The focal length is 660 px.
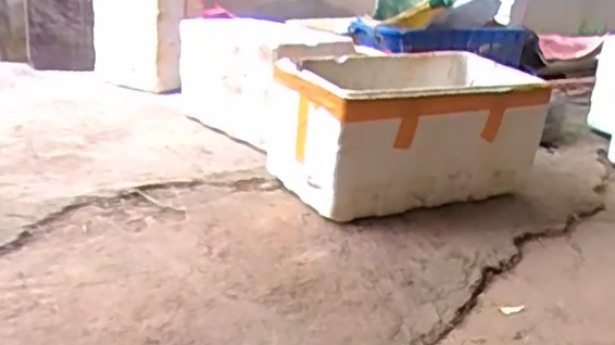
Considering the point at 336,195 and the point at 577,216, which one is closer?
the point at 336,195

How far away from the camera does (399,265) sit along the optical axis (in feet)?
5.004

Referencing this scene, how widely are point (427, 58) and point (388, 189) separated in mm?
533

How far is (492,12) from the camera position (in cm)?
278.6

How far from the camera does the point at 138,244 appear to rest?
1.541 metres

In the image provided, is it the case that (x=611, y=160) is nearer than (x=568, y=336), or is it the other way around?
(x=568, y=336)

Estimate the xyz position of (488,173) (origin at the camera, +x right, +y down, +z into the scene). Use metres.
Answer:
(0.511, 0.002, 1.860)

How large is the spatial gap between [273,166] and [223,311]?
0.707 meters

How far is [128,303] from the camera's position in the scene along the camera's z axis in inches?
51.97

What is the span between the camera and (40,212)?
161.1cm

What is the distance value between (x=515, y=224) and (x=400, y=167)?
423 millimetres

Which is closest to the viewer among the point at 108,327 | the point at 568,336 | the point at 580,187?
the point at 108,327

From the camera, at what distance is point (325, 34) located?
2749 mm

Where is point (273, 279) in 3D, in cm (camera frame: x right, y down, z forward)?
(-7.5, 23.4, 144.0)

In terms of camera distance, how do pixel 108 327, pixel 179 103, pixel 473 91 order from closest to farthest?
pixel 108 327 → pixel 473 91 → pixel 179 103

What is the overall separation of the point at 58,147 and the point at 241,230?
3.012 ft

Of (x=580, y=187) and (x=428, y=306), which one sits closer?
(x=428, y=306)

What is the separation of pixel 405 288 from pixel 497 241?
1.382 ft

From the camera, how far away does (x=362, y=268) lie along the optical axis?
4.929 ft

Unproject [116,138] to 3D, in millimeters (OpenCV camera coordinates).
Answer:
(-667, -120, 2303)

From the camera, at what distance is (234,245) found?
1565 mm

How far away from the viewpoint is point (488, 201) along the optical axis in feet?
6.252

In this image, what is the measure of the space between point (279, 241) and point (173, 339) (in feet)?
1.391
